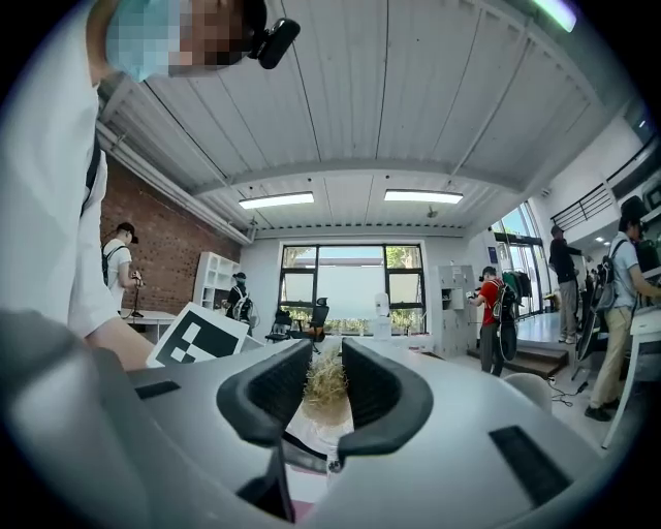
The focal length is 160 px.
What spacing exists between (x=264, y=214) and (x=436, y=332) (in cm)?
430.6

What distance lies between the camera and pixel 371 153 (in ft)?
5.569

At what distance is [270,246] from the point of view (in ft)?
12.918

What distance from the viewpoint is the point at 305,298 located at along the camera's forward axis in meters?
3.805

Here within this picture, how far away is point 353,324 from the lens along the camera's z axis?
3.414m

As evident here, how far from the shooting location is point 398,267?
359.0cm

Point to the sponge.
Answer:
(329, 383)

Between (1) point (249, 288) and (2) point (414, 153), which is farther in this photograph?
(1) point (249, 288)

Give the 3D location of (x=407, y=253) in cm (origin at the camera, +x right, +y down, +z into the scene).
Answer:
(195.6, -21.3, 362.5)

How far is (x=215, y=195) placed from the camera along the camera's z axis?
2426 mm

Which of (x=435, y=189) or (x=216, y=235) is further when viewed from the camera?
(x=216, y=235)

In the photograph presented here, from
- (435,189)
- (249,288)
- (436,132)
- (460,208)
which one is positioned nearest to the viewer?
(436,132)

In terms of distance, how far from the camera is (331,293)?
3706 millimetres

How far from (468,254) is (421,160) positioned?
9.437 ft

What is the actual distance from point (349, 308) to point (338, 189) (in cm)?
256.0

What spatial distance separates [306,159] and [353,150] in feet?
2.069

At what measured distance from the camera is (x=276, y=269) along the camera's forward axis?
3.785 meters

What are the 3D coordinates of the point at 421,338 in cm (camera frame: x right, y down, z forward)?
(184.7, 151.0, 264.1)
